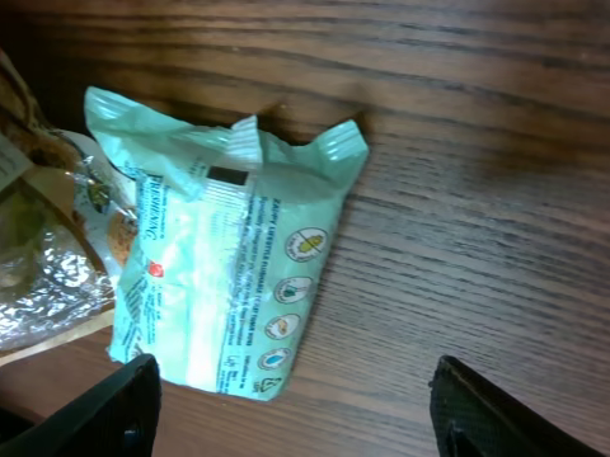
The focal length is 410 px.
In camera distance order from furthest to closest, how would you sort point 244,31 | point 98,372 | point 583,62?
point 98,372
point 244,31
point 583,62

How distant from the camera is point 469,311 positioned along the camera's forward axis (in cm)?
13.9

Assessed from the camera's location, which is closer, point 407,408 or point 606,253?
point 606,253

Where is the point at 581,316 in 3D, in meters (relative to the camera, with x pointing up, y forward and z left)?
(-0.027, 0.126, -0.083)

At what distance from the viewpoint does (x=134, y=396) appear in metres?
0.08

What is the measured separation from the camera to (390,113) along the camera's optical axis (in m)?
0.12

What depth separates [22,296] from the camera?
17.0 cm

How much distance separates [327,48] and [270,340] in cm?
9.4

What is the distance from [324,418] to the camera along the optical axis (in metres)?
0.20

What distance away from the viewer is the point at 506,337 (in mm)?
139

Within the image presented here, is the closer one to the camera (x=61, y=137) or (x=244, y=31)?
(x=244, y=31)

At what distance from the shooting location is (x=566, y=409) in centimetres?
14.4

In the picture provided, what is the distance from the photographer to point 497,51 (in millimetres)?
100

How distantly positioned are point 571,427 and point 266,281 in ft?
0.40

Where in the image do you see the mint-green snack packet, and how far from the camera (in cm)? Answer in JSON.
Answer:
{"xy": [224, 241], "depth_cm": 11.3}

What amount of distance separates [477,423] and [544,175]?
0.07m

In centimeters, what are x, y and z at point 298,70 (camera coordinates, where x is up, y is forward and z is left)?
(4.6, 12.0, 0.2)

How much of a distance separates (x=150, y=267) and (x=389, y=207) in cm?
7.6
